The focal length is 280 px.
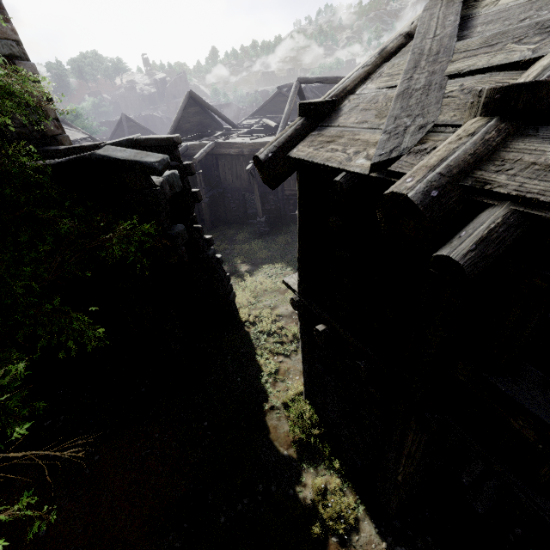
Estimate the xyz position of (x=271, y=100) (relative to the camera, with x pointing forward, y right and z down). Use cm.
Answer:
(3117, -44, -1982)

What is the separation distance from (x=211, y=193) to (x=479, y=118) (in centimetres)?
1929

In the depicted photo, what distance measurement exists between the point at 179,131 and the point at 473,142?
970 inches

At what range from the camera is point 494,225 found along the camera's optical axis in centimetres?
155

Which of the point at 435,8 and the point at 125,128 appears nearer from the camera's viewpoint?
the point at 435,8

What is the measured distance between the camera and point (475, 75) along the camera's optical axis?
7.84 ft

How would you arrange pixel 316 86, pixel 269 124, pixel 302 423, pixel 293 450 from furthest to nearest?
1. pixel 316 86
2. pixel 269 124
3. pixel 302 423
4. pixel 293 450

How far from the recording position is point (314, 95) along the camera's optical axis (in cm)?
4169

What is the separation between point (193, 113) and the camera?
23.4m

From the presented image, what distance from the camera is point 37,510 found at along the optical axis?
6074mm

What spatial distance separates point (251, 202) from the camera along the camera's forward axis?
25047mm

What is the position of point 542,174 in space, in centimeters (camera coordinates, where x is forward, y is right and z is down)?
(152, 148, -56)

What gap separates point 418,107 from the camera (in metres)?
2.52

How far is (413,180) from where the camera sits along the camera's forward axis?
1.85 metres

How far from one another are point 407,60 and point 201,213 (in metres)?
20.8

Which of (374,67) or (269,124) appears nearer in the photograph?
(374,67)

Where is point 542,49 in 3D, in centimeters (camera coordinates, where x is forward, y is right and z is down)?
(204, 199, -167)

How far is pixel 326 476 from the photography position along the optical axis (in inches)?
243

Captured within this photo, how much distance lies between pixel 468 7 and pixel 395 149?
2.76m

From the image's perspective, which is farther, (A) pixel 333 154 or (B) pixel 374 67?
(B) pixel 374 67

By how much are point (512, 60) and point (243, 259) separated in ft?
47.9

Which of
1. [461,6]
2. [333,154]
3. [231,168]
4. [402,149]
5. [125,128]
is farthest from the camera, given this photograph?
[125,128]

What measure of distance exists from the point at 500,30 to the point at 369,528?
7718 mm
